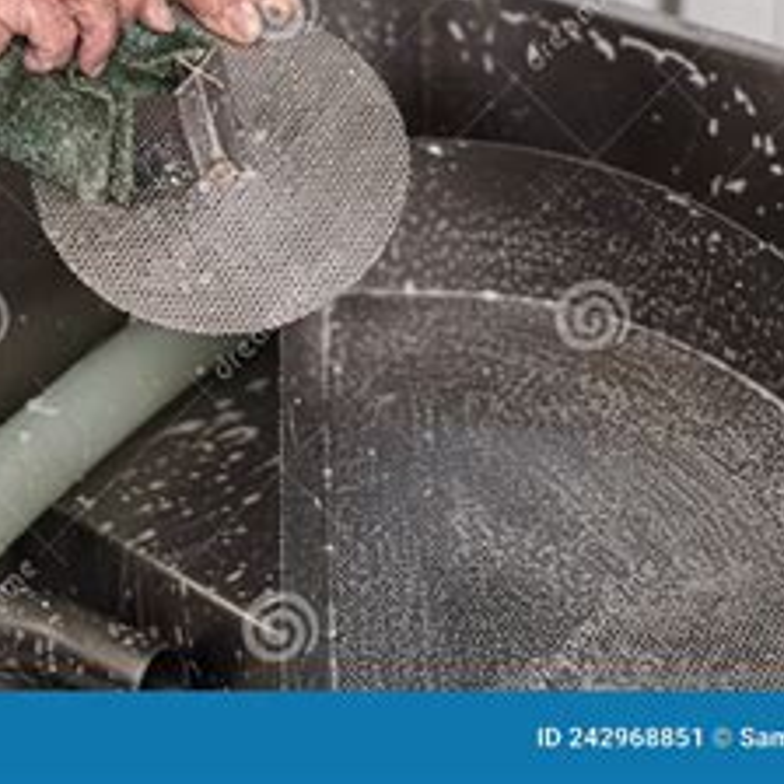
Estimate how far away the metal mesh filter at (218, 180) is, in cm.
145.5
